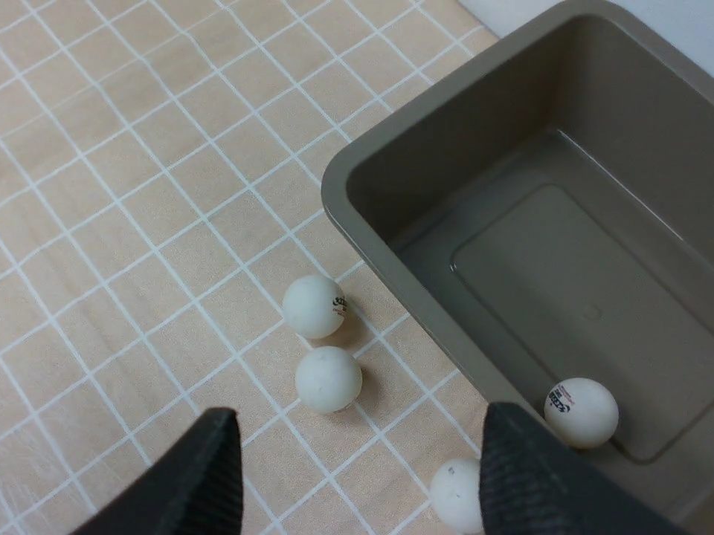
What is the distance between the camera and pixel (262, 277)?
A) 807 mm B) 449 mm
B)
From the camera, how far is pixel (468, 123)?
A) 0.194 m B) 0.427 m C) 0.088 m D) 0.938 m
B)
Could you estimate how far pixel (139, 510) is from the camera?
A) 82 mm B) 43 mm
A)
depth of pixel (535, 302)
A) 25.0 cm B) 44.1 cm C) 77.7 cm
B)
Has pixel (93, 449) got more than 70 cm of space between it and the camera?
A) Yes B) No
B)
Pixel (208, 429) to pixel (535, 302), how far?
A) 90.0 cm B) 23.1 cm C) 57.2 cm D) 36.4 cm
D)
